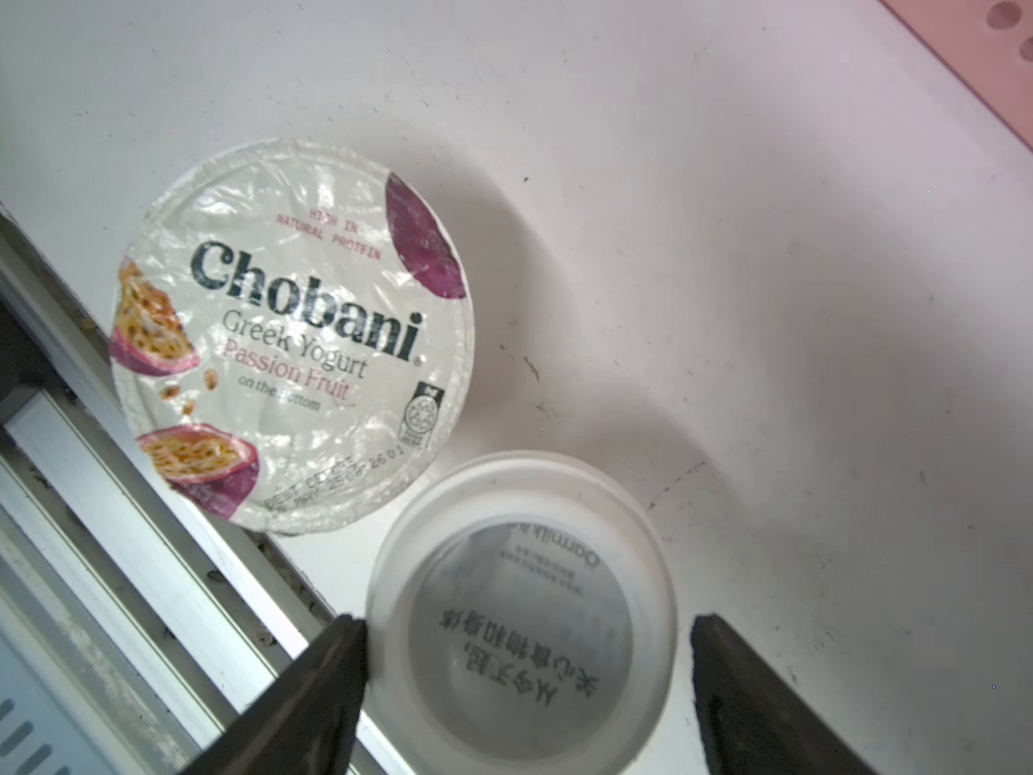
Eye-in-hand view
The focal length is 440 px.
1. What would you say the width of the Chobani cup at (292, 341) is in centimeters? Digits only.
9.2
